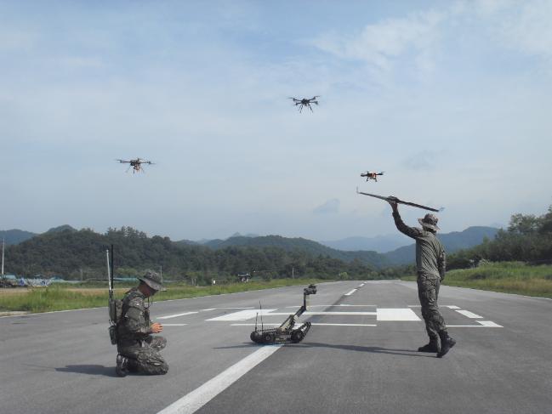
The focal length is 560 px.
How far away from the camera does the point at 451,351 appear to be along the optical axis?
795cm

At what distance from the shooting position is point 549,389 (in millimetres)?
5496

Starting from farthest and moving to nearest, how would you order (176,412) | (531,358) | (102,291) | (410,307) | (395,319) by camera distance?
(102,291) → (410,307) → (395,319) → (531,358) → (176,412)

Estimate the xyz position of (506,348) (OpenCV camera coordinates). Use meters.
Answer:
(3.34, 2.06, 8.17)

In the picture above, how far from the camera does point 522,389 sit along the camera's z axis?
5.50 meters

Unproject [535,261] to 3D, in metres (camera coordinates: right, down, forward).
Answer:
(33.82, 7.10, 73.56)

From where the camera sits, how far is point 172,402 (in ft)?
16.6

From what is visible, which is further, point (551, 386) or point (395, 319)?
point (395, 319)

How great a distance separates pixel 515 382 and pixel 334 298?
1676 cm

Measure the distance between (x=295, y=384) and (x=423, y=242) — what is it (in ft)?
10.2

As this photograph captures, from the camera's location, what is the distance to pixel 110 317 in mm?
6402

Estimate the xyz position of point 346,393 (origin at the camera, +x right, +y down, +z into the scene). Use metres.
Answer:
(0.67, 1.77, 5.37)

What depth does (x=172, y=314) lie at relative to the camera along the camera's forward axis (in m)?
15.9

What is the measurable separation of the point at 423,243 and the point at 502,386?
2564mm

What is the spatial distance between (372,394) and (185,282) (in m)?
59.2

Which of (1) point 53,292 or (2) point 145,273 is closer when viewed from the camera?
(2) point 145,273

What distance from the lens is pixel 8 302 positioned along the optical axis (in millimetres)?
19922

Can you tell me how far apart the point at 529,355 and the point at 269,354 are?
137 inches

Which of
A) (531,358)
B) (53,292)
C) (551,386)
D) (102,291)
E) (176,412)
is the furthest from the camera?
(102,291)

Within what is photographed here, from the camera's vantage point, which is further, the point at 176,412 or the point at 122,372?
the point at 122,372

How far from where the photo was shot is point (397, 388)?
5602 millimetres

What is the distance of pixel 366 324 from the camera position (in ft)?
38.5

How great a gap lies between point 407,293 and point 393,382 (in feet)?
70.8
